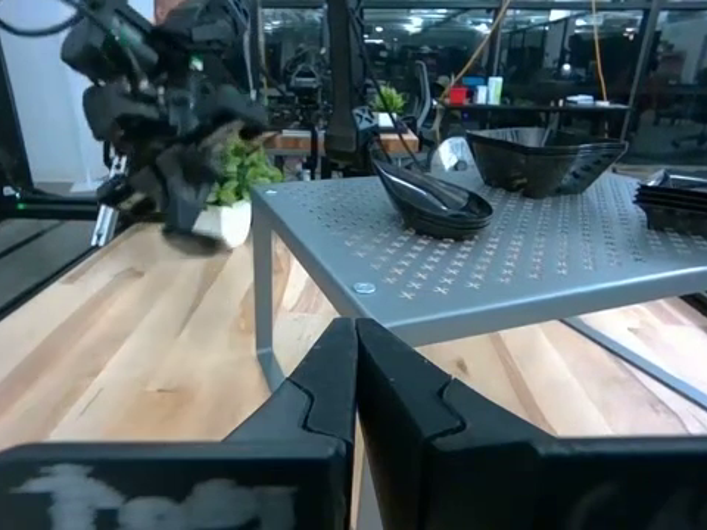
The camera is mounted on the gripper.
Compute the depth of the surface at (611, 427) in camera coordinates. Say it as you would aloud.
Thirty-seven centimetres.

From the camera's viewpoint, is the surface at (345, 152) closer in than the surface at (124, 127)? Write 1 for yes and 0 for no.
0

Estimate the distance that separates the surface at (345, 152) and the surface at (444, 396). Say it as you would aloud.
Sixty-seven centimetres.

Taking depth into account, what's the distance between the surface at (611, 427) and the surface at (124, 127)? Say it as you would aloud.
Forty-six centimetres.

Which is the more distant of the surface at (676, 249) and the surface at (444, 396)?
The surface at (676, 249).

